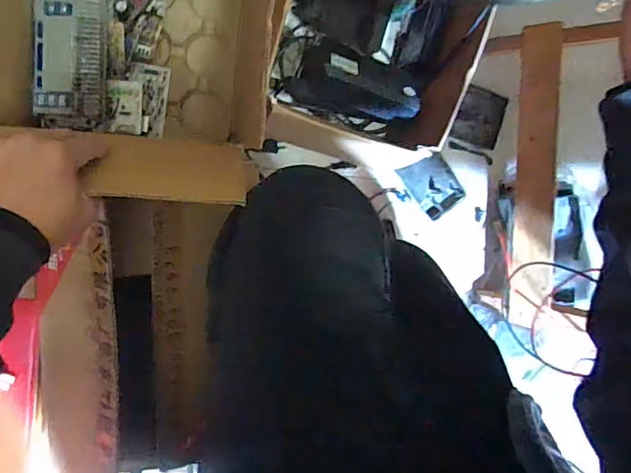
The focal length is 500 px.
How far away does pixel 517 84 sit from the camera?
815 millimetres

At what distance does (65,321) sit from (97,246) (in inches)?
3.78

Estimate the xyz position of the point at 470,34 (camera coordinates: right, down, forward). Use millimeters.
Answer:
(209, -278, 674)

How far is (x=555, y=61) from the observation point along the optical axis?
0.77 metres

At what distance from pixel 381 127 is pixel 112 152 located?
1.468 ft

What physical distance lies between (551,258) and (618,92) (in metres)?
0.48

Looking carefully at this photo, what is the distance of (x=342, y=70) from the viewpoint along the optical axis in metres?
0.67

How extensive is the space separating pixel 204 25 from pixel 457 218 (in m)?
0.53

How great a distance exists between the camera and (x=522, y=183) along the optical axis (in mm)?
847

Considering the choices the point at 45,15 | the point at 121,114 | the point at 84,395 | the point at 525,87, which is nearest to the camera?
the point at 84,395

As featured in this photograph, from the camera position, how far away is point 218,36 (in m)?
0.72

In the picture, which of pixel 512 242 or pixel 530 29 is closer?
pixel 530 29

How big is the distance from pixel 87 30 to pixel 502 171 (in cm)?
68.6

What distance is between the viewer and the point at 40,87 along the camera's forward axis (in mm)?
574

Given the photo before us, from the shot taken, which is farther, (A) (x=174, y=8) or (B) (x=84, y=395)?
(A) (x=174, y=8)

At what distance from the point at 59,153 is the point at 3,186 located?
0.04 m

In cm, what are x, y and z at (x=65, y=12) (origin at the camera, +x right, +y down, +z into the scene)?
(-30.9, -27.6, 56.0)

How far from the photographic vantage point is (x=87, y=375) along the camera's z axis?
1.560 ft

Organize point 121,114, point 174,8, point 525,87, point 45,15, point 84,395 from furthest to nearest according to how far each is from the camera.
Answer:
1. point 525,87
2. point 174,8
3. point 121,114
4. point 45,15
5. point 84,395

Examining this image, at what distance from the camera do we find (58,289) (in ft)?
1.57

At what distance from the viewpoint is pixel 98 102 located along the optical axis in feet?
1.98

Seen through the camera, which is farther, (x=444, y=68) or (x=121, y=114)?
(x=444, y=68)

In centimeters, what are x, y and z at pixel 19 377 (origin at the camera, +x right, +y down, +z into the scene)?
(-30.9, 14.3, 51.7)
